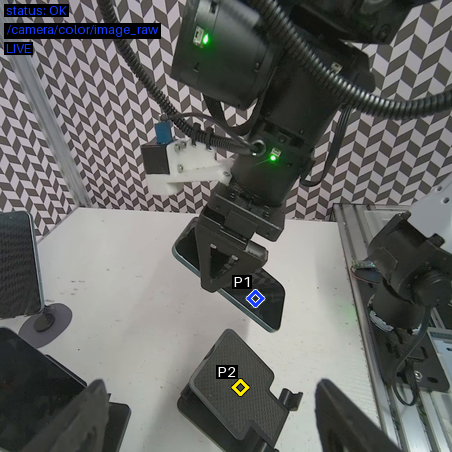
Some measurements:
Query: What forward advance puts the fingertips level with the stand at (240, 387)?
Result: 9.9 centimeters.
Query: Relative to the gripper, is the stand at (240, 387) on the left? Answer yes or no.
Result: No.
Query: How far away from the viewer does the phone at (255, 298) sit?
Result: 28.7 centimeters.
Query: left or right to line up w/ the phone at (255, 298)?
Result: Right.
